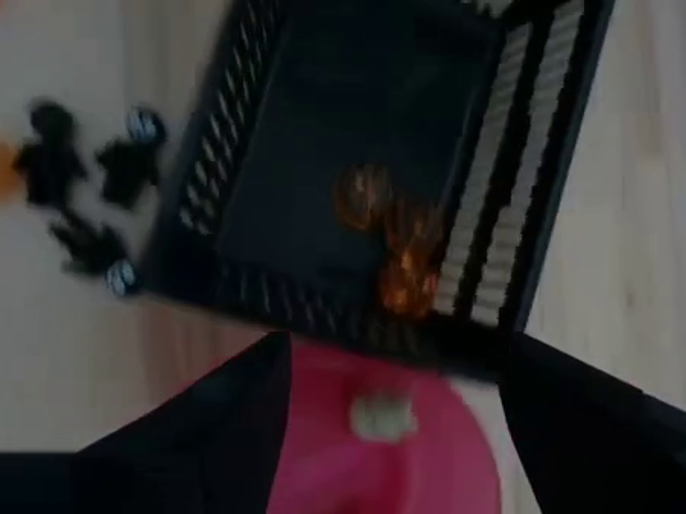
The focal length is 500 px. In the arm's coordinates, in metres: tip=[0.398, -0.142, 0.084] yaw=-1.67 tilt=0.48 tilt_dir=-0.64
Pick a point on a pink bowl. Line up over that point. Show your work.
Pink bowl: at (417, 485)
Going straight down, the gripper lands at: (350, 338)
Gap right in the picture: about 0.041 m
Gap up in the picture: about -0.063 m
Picture right, in the arm's axes = (cos(yaw), sin(yaw)) = (cos(-1.67), sin(-1.67)) = (-0.099, -0.995)
Picture up, in the arm's axes = (-sin(yaw), cos(yaw)) = (0.995, -0.099)
Move = gap right * picture right + gap up * picture up = 0.041 * (-0.099, -0.995) + (-0.063) * (0.995, -0.099) = (-0.067, -0.035) m
Target = tip + move = (0.398, -0.142) + (-0.067, -0.035) = (0.331, -0.177) m
Length of the move = sqrt((-0.067)^2 + (-0.035)^2) = 0.076 m
Lined up before the move (within 0.02 m)? 0.076 >= 0.02, so no
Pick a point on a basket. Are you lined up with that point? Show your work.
Basket: at (426, 87)
Going straight down, the gripper lands at: (350, 338)
Gap right in the picture: about 0.043 m
Gap up in the picture: about 0.096 m
Picture right, in the arm's axes = (cos(yaw), sin(yaw)) = (cos(-1.67), sin(-1.67)) = (-0.099, -0.995)
Picture up, in the arm's axes = (-sin(yaw), cos(yaw)) = (0.995, -0.099)
Move = gap right * picture right + gap up * picture up = 0.043 * (-0.099, -0.995) + 0.096 * (0.995, -0.099) = (0.091, -0.052) m
Target = tip + move = (0.398, -0.142) + (0.091, -0.052) = (0.489, -0.194) m
Length of the move = sqrt(0.091^2 + (-0.052)^2) = 0.105 m
Lined up (within 0.02 m)? 0.105 >= 0.02, so no
